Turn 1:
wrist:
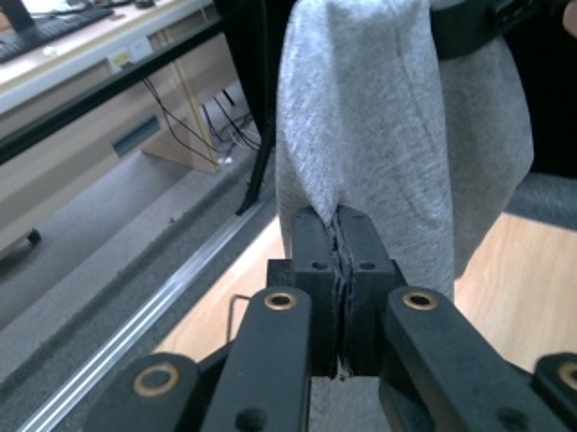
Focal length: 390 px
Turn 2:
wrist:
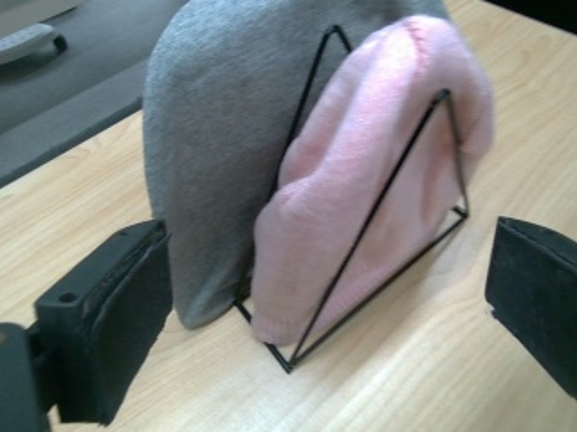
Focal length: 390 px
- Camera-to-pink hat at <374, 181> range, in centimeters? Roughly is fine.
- About 15 centimeters.
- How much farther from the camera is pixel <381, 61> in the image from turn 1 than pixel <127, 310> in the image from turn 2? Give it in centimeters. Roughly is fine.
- 5 centimeters.
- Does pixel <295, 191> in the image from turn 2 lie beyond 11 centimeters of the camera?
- Yes.
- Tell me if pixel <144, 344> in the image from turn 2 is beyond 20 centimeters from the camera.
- No.
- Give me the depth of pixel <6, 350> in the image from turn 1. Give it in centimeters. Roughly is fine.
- About 130 centimeters.
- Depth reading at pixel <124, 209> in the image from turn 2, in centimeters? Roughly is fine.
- About 35 centimeters.
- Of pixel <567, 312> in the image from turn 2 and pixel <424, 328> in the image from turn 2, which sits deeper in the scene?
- Pixel <424, 328> in the image from turn 2.
